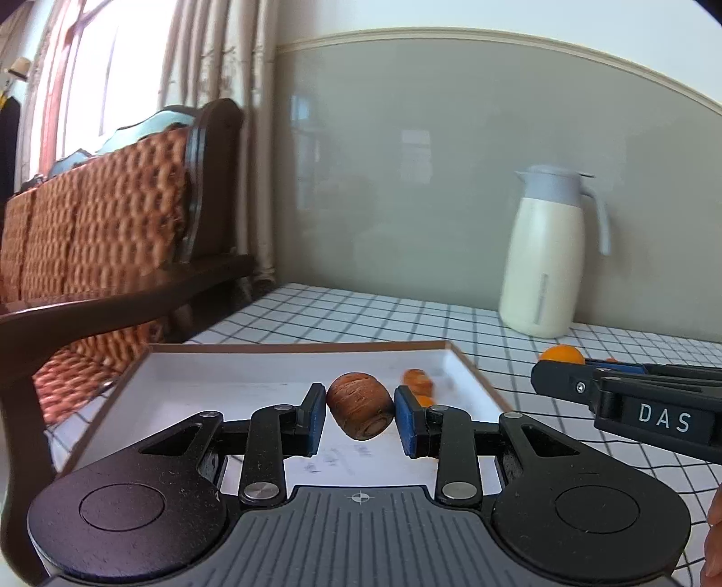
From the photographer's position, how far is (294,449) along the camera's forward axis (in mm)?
98

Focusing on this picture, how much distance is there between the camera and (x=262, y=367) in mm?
335

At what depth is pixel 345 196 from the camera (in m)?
0.653

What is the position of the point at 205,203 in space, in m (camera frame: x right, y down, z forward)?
(-0.293, -0.204, 0.564)

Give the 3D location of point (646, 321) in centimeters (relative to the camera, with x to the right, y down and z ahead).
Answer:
(60.9, 2.1, 52.6)

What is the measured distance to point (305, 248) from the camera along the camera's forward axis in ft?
2.332

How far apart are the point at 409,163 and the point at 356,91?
0.191m

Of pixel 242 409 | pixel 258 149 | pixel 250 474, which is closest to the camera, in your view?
pixel 250 474

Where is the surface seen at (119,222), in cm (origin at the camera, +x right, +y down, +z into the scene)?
(-53.0, -19.6, 58.1)

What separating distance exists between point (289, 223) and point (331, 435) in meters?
0.539

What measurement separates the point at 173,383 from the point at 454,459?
33.2 centimetres

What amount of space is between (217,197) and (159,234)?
0.447 feet

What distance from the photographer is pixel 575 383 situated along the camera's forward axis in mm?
126

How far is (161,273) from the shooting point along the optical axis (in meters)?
0.495

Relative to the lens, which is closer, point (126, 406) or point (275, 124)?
point (126, 406)

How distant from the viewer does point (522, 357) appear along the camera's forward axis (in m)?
0.423

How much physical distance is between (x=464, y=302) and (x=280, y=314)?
0.350 metres

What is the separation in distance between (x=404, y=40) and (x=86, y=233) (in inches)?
34.16

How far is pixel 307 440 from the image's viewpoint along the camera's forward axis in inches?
3.86

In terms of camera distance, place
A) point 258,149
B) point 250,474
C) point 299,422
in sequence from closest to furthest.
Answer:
point 250,474
point 299,422
point 258,149

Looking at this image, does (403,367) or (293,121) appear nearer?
(403,367)

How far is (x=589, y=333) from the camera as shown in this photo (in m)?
0.503

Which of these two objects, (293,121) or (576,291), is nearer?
(576,291)
